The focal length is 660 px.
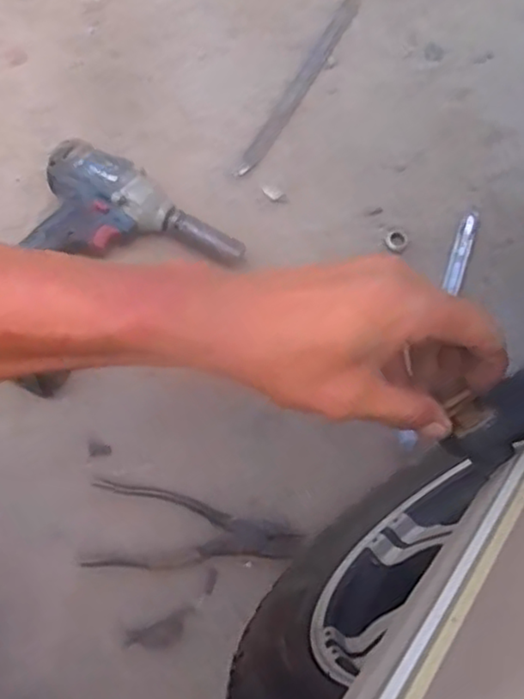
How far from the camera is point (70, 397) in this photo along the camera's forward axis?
61.2 centimetres

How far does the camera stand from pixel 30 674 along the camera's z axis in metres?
0.51

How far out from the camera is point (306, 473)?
608 mm

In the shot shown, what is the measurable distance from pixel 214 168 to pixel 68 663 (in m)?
0.51

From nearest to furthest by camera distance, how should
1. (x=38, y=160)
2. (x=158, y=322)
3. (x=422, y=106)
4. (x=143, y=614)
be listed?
1. (x=158, y=322)
2. (x=143, y=614)
3. (x=38, y=160)
4. (x=422, y=106)

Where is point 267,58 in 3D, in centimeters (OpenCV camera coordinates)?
(0.5, -33.1, 76.7)

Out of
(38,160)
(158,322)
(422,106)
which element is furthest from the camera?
(422,106)

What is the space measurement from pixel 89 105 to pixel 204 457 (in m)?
0.41

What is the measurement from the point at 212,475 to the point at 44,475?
15.2cm

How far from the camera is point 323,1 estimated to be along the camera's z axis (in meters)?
0.81

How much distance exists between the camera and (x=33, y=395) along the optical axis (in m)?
0.61

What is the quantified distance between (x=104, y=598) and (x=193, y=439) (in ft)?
0.53

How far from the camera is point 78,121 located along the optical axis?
72.3 cm

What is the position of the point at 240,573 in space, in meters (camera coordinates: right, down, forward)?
(-0.019, 0.197, 0.566)

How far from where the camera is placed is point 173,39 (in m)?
0.77

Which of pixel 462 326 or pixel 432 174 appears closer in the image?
pixel 462 326

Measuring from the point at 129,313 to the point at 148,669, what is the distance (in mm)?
368

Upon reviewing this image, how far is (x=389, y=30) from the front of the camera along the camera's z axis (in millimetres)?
801

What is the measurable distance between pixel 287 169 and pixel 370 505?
0.39 meters

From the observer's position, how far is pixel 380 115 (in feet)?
2.50

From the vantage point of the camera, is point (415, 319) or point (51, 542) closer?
point (415, 319)

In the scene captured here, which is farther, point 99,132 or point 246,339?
point 99,132

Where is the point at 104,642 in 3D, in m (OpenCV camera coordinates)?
(-0.132, 0.246, 0.534)
